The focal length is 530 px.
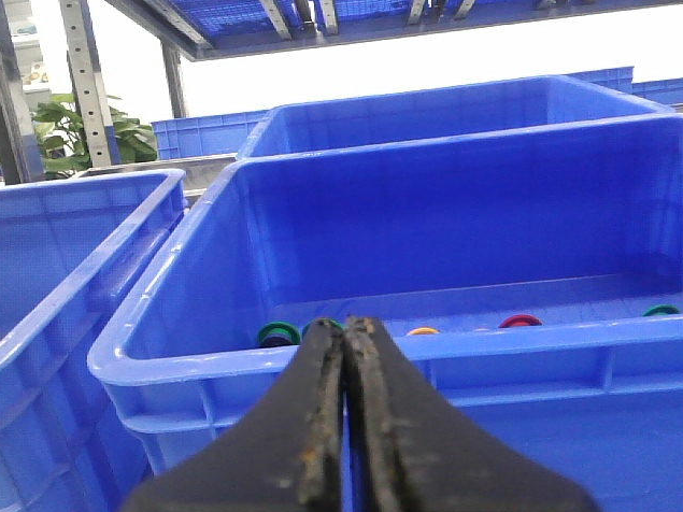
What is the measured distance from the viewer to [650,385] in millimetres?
218

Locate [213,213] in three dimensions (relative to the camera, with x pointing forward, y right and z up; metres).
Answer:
(0.387, -0.094, 0.031)

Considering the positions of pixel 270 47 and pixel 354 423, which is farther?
pixel 270 47

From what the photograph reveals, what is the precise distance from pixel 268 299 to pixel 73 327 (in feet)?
0.849

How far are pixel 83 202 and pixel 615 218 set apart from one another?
50.7 centimetres

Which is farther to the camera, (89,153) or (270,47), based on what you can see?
(270,47)

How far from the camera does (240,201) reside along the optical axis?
47.2 cm

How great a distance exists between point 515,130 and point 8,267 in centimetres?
50.4

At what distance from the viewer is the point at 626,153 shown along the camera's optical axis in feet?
1.595

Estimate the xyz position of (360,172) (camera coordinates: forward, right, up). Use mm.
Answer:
(491, 18, 78)

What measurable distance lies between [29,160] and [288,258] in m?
0.770

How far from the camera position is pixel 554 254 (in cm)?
53.2

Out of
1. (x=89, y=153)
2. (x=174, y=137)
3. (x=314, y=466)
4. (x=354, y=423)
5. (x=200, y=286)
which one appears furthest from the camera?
(x=174, y=137)

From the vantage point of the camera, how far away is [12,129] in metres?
0.999

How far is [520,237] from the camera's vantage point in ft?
1.715

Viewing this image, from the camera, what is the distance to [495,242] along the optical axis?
525 millimetres

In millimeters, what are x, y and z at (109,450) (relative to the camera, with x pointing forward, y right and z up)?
(321, -137, -114)

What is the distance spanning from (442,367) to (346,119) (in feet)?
2.003

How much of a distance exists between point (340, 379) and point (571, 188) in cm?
46.2

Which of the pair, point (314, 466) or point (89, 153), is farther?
point (89, 153)

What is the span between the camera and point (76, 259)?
520mm

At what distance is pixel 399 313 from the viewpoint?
1.711 feet

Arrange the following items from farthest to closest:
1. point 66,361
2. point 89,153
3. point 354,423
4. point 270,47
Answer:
point 270,47
point 89,153
point 66,361
point 354,423
